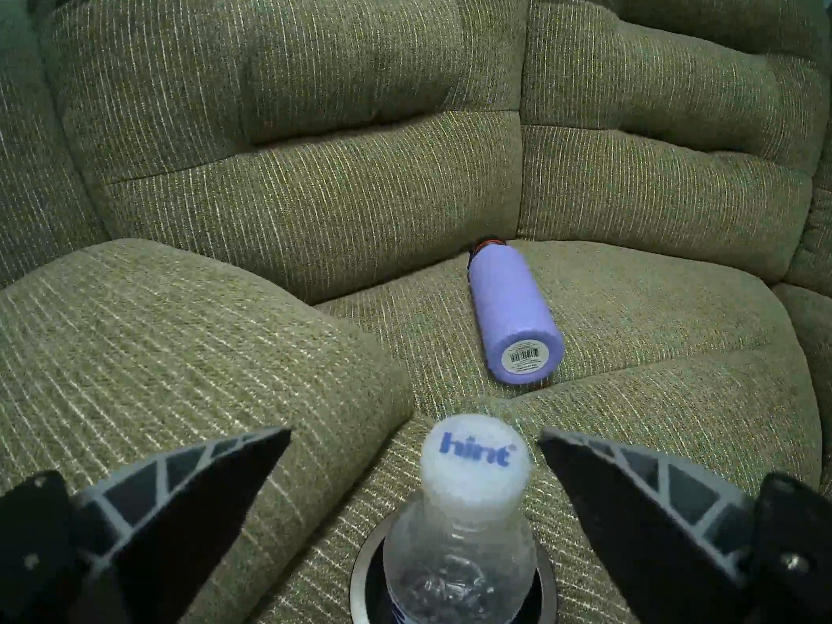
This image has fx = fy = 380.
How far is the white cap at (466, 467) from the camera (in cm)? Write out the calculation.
True size ≈ 3.3 cm
Endpoints: (420, 463), (529, 474)
Apparent size = sqrt((529 - 420)^2 + (474 - 463)^2) = 110 px
Distance = focal length * true size / apparent size = 380 * 3.3 / 110 = 11.4 cm
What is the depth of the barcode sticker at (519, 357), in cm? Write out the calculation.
True size ≈ 4.5 cm
Endpoints: (501, 362), (548, 351)
Apparent size = sqrt((548 - 501)^2 + (362 - 351)^2) = 48 px
Distance = focal length * true size / apparent size = 380 * 4.5 / 48 = 35.6 cm
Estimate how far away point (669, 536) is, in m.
0.062
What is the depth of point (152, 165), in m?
0.362
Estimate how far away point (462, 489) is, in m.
0.110
